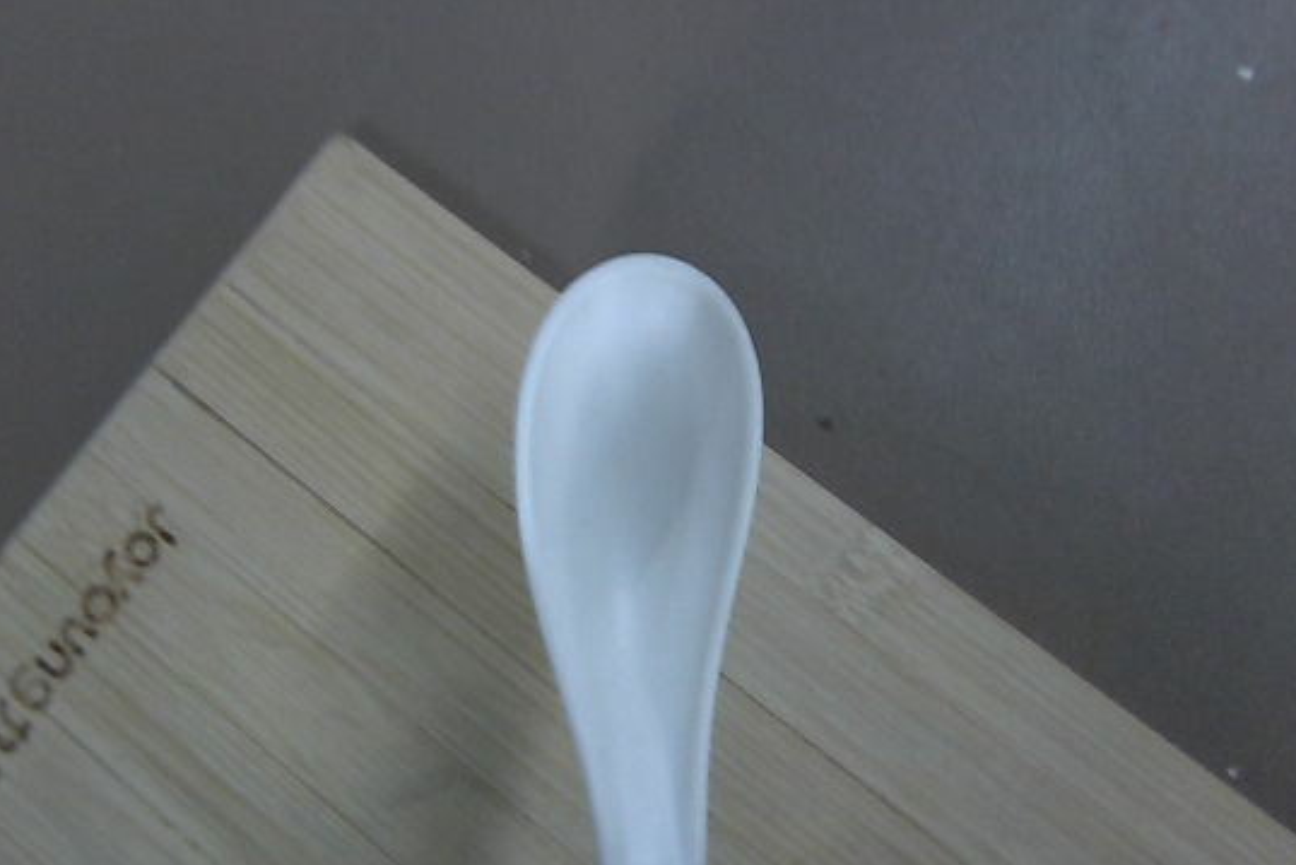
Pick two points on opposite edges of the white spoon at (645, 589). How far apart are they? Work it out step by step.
Real size ≈ 2.9 cm
Edges: (533, 589), (733, 589)
Size in pixels = 733 - 533 = 200 px
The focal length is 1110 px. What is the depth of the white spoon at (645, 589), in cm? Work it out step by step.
Distance = focal length · real size / size in pixels = 1110 · 2.9 / 200 = 16.1 cm
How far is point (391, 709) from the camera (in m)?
0.23
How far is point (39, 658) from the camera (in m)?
0.23
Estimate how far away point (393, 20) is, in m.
0.27
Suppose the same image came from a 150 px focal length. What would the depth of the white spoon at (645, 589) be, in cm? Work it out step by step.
Distance = focal length · real size / size in pixels = 150 · 2.9 / 200 = 2.2 cm
